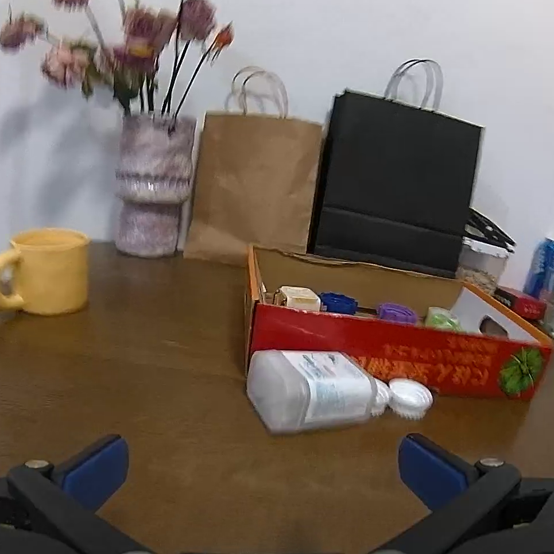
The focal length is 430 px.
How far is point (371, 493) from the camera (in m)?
0.261
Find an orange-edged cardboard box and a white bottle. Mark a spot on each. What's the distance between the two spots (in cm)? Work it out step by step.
Orange-edged cardboard box: at (504, 361), depth ≈ 38.4 cm
White bottle: at (297, 390), depth ≈ 29.0 cm
Offset in the image plane ≈ 22.0 cm
Depth offset = 38.4 - 29.0 = 9.4 cm
Straight-line distance = √(offset in the image plane² + depth offset²) = √(22.0² + 9.4²) = 23.9 cm
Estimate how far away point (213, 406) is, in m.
0.328
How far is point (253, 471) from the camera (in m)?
0.268
